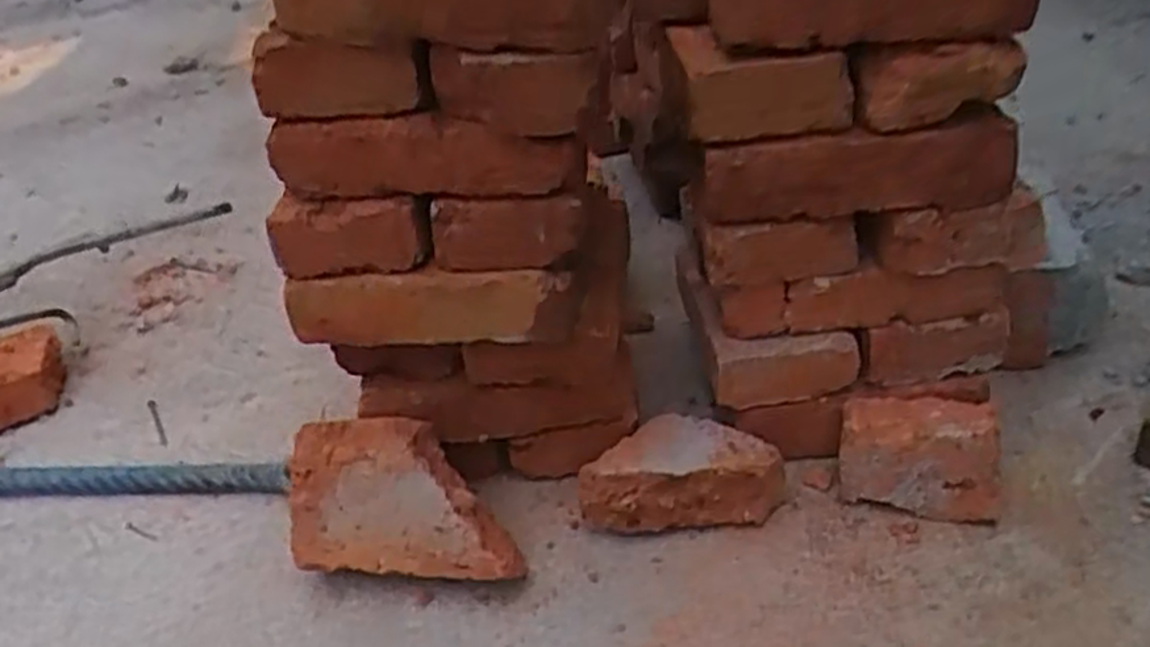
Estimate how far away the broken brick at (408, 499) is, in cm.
68.0
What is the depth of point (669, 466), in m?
0.671
